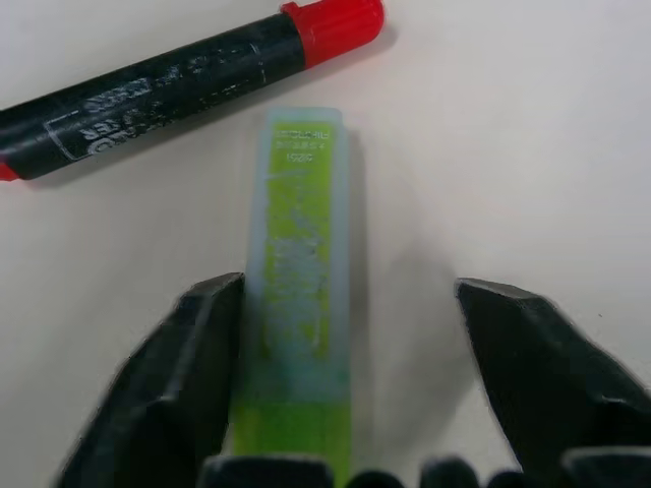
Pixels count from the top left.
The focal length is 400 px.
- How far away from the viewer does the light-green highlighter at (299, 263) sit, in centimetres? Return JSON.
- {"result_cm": 9.6}
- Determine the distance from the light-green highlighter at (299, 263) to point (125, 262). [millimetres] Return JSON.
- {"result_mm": 51}
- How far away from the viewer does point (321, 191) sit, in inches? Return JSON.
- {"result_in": 4.1}
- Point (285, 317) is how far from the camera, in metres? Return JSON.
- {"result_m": 0.089}
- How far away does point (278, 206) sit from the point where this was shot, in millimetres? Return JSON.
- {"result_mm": 103}
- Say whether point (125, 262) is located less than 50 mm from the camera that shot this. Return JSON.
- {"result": false}
